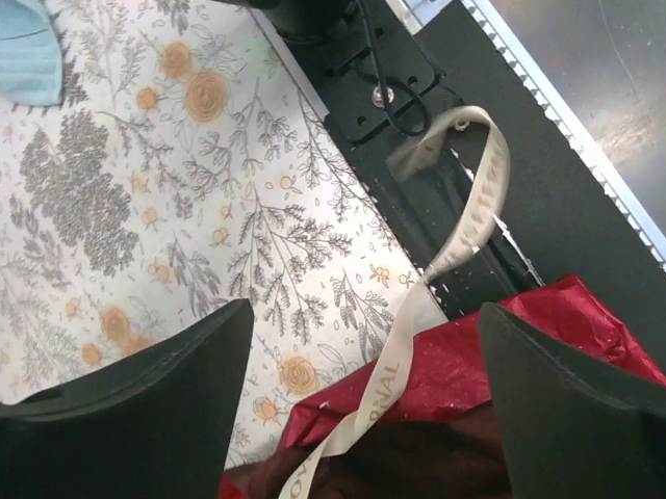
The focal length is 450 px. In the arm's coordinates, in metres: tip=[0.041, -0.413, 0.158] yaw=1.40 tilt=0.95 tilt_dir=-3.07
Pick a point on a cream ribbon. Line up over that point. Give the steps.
Cream ribbon: pixel (416, 155)
Where the gripper would land: (440, 291)
Error right in the picture ≈ -0.014 m
Error up in the picture ≈ 0.088 m
Picture right, in the arm's axes = (cos(yaw), sin(yaw)) = (cos(1.40), sin(1.40)) = (0.170, 0.985)
Picture up, in the arm's axes = (-sin(yaw), cos(yaw)) = (-0.985, 0.170)
Move = error right × picture right + error up × picture up = -0.014 × (0.170, 0.985) + 0.088 × (-0.985, 0.170) = (-0.089, 0.001) m
Goal = tip + move = (0.041, -0.413) + (-0.089, 0.001) = (-0.048, -0.412) m
Distance to move = √((-0.089)² + 0.001²) = 0.089 m
Lined up before the move (within 0.02 m)? 0.089 ≥ 0.02, so no
